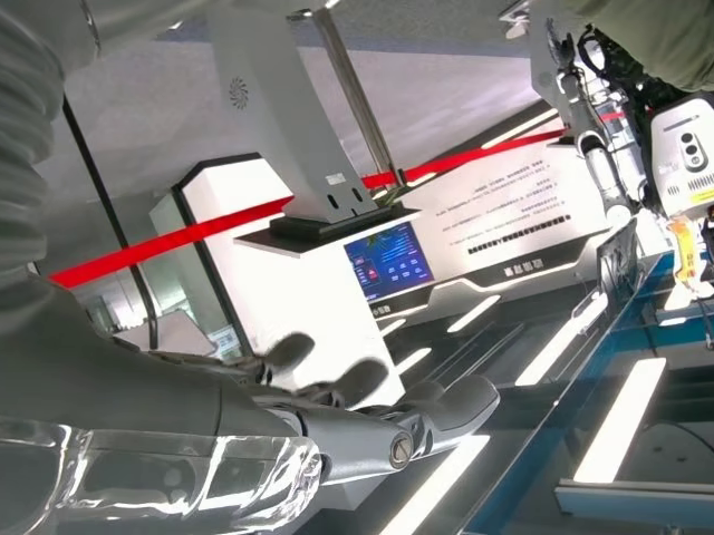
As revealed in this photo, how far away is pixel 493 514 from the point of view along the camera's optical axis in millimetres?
2372

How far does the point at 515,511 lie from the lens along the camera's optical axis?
249.2 cm

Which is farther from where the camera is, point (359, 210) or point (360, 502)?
point (360, 502)

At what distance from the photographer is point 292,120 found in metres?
1.369

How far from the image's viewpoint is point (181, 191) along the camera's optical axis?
3.744 metres

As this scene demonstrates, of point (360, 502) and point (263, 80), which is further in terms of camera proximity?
point (360, 502)

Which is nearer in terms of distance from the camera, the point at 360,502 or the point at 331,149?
the point at 331,149

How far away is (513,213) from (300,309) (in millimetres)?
3921

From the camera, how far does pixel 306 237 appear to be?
128.1cm

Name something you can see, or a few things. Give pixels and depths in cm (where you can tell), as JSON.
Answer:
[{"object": "lit blue screen", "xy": [391, 260]}, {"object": "grey post", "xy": [354, 94], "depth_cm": 191.5}, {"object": "white kiosk", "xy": [345, 269]}, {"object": "red belt barrier", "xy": [234, 217]}]

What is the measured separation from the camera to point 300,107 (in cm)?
140.0

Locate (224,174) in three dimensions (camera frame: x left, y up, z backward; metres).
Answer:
(0.971, 0.687, -3.581)

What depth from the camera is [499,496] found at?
2.435 meters

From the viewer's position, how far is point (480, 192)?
6459 millimetres

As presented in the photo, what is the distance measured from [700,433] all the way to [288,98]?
2.975 m

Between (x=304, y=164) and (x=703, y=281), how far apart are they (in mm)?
1479

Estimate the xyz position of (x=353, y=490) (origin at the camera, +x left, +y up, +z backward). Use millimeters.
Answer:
(25, -1595, -3394)
